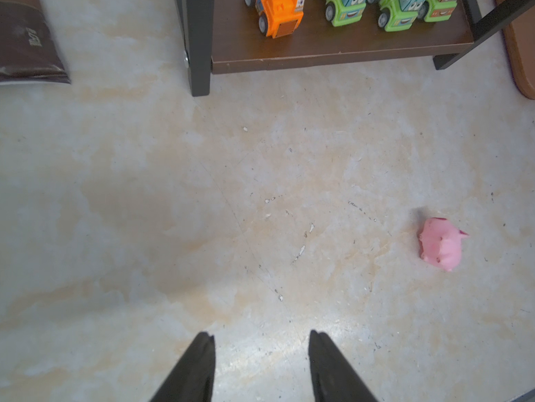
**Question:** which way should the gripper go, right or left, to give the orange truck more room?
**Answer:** left

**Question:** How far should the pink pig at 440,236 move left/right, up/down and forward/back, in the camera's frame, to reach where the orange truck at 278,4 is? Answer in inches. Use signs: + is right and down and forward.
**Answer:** (-6.1, -6.0, -2.3)

